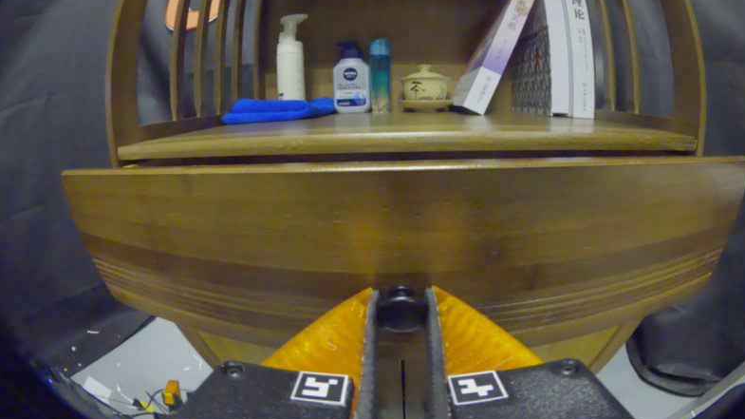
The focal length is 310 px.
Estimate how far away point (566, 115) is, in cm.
36.7
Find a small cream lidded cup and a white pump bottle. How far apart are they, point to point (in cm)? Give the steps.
Small cream lidded cup: pixel (425, 86), depth ≈ 44.1 cm
White pump bottle: pixel (290, 61), depth ≈ 43.6 cm
Difference in the image plane ≈ 22.0 cm
Depth difference = 44.1 - 43.6 = 0.5 cm
Straight-line distance = √(difference in the image plane² + depth difference²) = √(22.0² + 0.5²) = 22.0 cm
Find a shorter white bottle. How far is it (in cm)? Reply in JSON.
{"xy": [351, 78], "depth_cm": 48.0}
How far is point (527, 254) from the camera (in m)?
0.143
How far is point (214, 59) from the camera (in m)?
0.360
